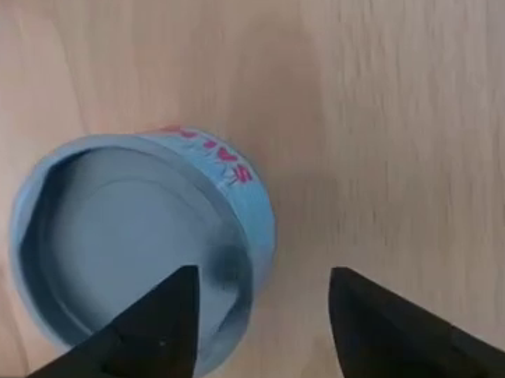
(1) Sweeping your eyes across from the left edge, would the can @ x=145, y=204 be seen before or after the midpoint?
Solution: Before.
(2) If a level laser beam moves downward across the image from its top, which of the can @ x=145, y=204 or the pink-and-teal salmon label @ x=198, y=145 does it cross first?
Solution: The pink-and-teal salmon label.
(3) If the can @ x=145, y=204 gets towed away from the middle of the image, which side goes last, left or right?
Solution: Right.
